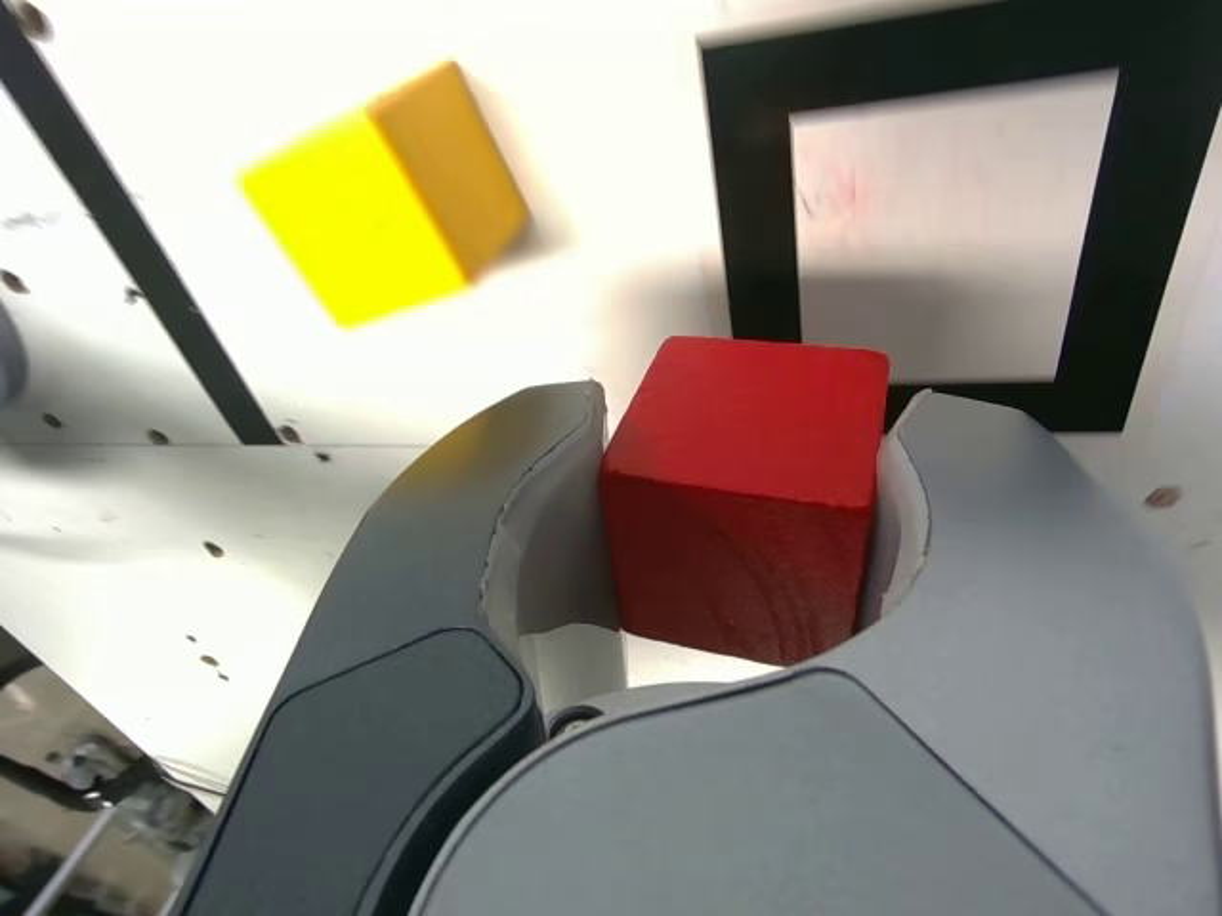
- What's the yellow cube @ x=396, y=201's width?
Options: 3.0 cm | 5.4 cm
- 5.4 cm
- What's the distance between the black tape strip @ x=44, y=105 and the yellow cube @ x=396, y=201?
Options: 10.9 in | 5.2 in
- 5.2 in
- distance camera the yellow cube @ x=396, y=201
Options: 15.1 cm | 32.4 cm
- 15.1 cm
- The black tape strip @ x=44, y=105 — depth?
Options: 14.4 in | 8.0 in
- 8.0 in
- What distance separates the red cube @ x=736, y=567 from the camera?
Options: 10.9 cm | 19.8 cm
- 10.9 cm
